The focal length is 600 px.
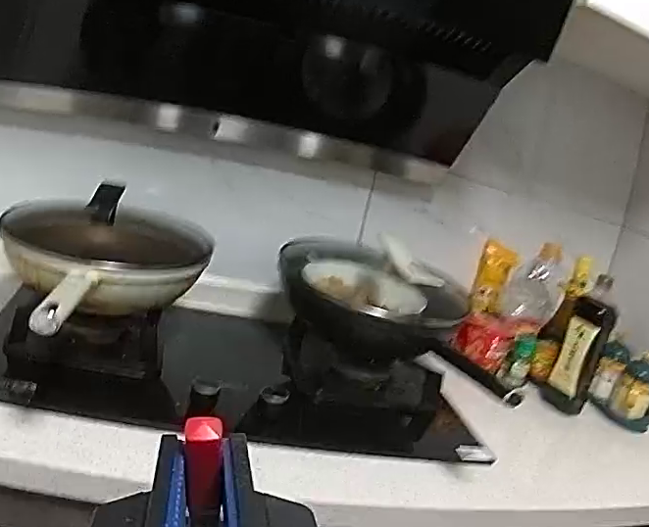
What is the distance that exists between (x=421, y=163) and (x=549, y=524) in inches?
26.34

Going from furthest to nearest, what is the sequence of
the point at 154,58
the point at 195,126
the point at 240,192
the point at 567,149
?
the point at 567,149 → the point at 240,192 → the point at 195,126 → the point at 154,58

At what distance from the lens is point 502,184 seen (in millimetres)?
1247

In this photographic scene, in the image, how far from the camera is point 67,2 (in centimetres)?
81.0

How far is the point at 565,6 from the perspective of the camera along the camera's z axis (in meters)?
0.78

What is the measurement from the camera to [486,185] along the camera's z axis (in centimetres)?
124.0

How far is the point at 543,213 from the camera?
50.78 inches

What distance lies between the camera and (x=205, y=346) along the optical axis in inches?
37.86

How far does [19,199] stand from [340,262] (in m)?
0.62

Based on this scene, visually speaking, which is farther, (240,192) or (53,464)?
(240,192)

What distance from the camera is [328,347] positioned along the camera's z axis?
0.95 metres

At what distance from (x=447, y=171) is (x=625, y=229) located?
0.55 metres

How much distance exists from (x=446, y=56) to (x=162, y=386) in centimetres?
67.4

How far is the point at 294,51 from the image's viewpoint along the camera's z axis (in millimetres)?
929

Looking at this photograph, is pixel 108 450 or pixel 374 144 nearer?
pixel 108 450

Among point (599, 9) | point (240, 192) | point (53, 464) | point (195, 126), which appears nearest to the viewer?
point (53, 464)

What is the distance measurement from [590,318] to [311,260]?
534 millimetres

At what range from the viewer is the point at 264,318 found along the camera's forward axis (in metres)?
1.16

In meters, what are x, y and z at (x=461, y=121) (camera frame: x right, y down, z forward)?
(0.250, -0.250, 1.042)

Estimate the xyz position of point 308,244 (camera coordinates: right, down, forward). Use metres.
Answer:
(-0.027, -0.033, 1.040)

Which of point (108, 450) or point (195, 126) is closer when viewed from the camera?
point (108, 450)

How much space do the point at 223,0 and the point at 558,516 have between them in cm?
89.1

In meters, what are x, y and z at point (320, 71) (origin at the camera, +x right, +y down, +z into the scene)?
(0.001, -0.316, 0.961)
